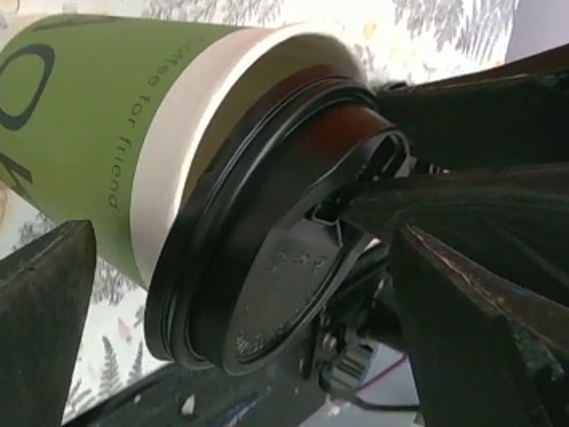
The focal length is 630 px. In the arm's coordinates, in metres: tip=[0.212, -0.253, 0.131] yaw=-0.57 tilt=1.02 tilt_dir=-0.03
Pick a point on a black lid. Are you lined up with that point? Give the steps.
Black lid: at (258, 246)
Where the gripper would land if lowered straight down: (243, 239)
Gap right in the image: about -0.008 m, ignoring height (the point only appears right of the landing spot because of the viewpoint)
Gap up in the image: about 0.005 m
Image right, in the arm's axes = (cos(yaw), sin(yaw)) = (cos(-0.57), sin(-0.57)) = (0.842, -0.540)
Image up, in the arm's axes = (-sin(yaw), cos(yaw)) = (0.540, 0.842)
Move = gap right * image right + gap up * image up = -0.008 * (0.842, -0.540) + 0.005 * (0.540, 0.842) = (-0.004, 0.009) m
Target = tip + move = (0.212, -0.253) + (-0.004, 0.009) = (0.208, -0.244) m
Length of the move = sqrt((-0.004)^2 + 0.009^2) = 0.010 m
Lined up (within 0.02 m)? 0.010 < 0.02, so yes
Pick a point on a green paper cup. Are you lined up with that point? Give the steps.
Green paper cup: at (98, 116)
Where the gripper would land if lowered straight down: (243, 239)
Gap right in the image: about -0.009 m
Gap up in the image: about 0.025 m
Image right, in the arm's axes = (cos(yaw), sin(yaw)) = (cos(-0.57), sin(-0.57)) = (0.842, -0.540)
Image up, in the arm's axes = (-sin(yaw), cos(yaw)) = (0.540, 0.842)
Move = gap right * image right + gap up * image up = -0.009 * (0.842, -0.540) + 0.025 * (0.540, 0.842) = (0.006, 0.026) m
Target = tip + move = (0.212, -0.253) + (0.006, 0.026) = (0.218, -0.227) m
Length of the move = sqrt(0.006^2 + 0.026^2) = 0.027 m
Lined up (within 0.02 m)? 0.027 >= 0.02, so no
